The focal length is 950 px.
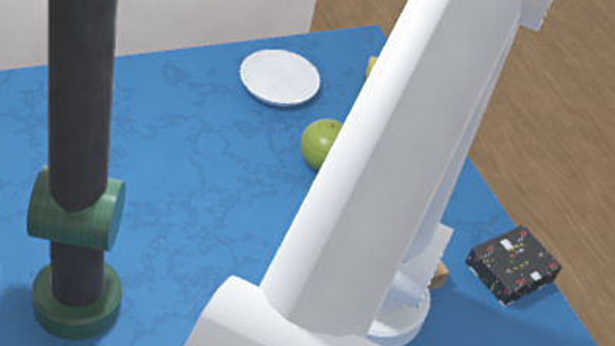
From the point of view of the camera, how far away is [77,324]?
94.8 centimetres

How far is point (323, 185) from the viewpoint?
0.57 metres

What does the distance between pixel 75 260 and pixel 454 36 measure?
1.544ft

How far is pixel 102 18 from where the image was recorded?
2.381 feet

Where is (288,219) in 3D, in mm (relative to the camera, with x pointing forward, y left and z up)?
(1132, 22, -56)

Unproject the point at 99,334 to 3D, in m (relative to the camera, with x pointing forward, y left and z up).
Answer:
(0.975, 0.211, -0.164)

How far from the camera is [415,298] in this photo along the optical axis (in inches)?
37.51

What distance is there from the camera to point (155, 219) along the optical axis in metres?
1.10

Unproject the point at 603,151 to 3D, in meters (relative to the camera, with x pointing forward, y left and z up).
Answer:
(2.456, -0.770, 0.057)

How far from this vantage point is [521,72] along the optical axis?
8.616 ft

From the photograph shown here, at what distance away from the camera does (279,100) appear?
123.6 centimetres

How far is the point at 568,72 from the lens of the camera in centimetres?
266.5

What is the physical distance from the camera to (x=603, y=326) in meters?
2.05
